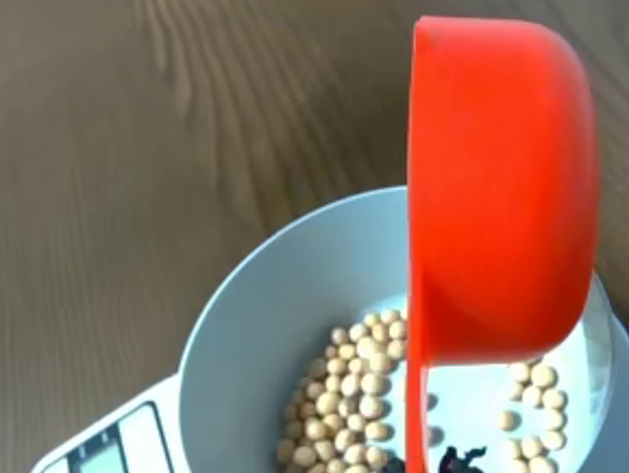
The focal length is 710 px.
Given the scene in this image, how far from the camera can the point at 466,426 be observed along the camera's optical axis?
209 mm

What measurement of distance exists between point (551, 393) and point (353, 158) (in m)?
0.20

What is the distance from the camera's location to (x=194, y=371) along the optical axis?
208 mm

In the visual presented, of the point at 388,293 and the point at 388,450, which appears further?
the point at 388,293

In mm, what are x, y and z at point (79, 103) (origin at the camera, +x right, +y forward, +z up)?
(-154, 501, 88)

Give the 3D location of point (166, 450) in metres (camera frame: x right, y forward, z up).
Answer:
(-0.054, 0.267, -0.079)

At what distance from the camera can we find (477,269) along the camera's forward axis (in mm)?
106

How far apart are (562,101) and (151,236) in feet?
0.99

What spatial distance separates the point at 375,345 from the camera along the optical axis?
235mm

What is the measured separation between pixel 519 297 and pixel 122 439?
0.702ft

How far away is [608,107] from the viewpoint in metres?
0.34

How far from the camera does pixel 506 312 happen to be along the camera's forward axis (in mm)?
107

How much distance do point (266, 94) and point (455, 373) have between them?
0.859 feet

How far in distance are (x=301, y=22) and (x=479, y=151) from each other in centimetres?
39.6

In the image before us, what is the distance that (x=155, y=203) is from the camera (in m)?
0.40

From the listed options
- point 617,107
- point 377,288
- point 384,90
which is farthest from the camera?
point 384,90

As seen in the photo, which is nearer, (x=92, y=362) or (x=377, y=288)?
(x=377, y=288)

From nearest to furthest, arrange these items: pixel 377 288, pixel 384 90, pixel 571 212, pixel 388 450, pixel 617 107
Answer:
pixel 571 212 < pixel 388 450 < pixel 377 288 < pixel 617 107 < pixel 384 90

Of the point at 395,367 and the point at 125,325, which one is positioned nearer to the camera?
the point at 395,367

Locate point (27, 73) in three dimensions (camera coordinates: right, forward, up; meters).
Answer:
(-0.206, 0.553, 0.118)

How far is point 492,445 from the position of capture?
0.20 m

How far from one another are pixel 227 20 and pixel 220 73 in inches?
2.39

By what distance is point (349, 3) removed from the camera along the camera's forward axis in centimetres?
47.8
